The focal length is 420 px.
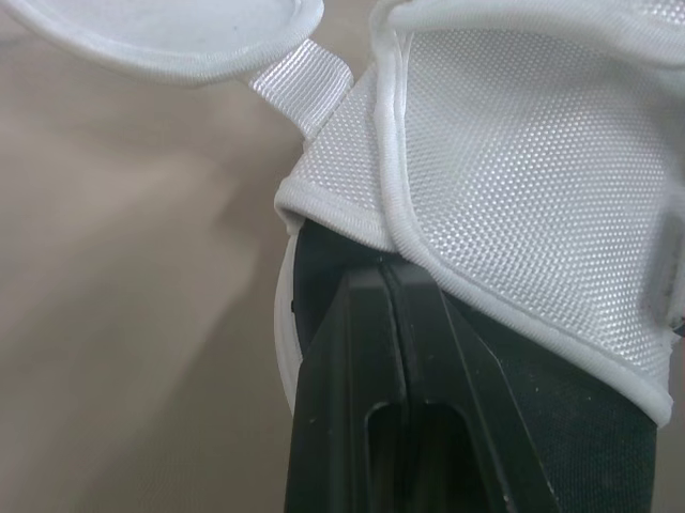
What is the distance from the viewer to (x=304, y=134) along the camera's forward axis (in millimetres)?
107

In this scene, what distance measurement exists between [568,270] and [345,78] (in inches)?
2.89

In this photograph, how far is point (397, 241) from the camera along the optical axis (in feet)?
0.300

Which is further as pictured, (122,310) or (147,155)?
(147,155)

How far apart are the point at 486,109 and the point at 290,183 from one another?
0.050 meters

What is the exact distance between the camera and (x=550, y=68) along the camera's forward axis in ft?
0.325

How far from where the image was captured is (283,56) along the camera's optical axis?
107 mm

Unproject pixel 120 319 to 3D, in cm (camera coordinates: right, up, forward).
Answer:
(-5.6, -1.6, 10.5)

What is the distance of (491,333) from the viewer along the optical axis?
9.0 centimetres

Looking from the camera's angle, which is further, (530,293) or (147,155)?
(147,155)

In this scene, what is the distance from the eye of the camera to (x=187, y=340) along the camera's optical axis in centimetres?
10.6

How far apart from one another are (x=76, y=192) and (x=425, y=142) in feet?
0.347

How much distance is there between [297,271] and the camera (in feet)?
0.318

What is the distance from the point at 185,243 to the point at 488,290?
8.5 centimetres

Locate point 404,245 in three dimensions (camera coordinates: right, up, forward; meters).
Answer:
(0.013, 0.002, 0.091)

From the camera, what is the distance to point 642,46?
0.086 meters

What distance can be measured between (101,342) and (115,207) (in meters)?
0.046

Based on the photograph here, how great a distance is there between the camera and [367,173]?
0.097 metres

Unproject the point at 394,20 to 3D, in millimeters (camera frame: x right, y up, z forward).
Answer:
(12, 56, 98)
